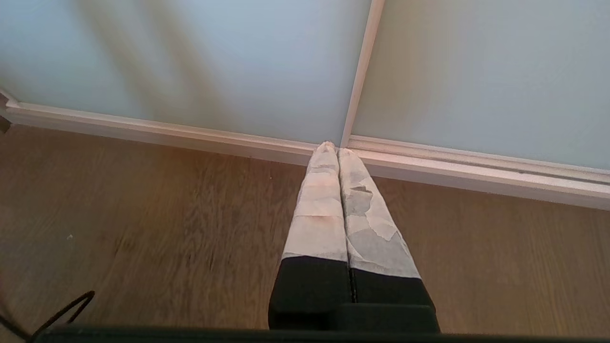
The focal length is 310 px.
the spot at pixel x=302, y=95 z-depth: 577 millimetres
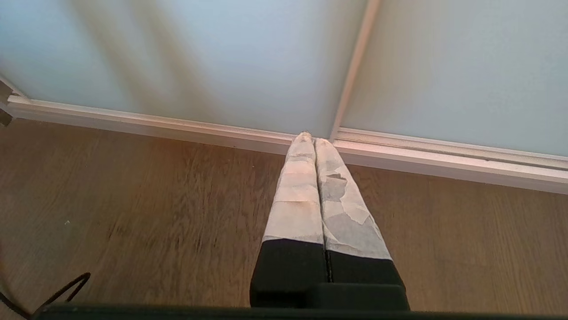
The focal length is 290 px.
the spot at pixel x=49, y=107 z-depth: 780 millimetres
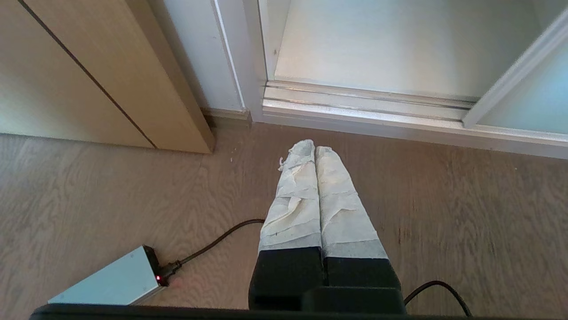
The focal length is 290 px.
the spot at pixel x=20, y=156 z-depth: 798 millimetres
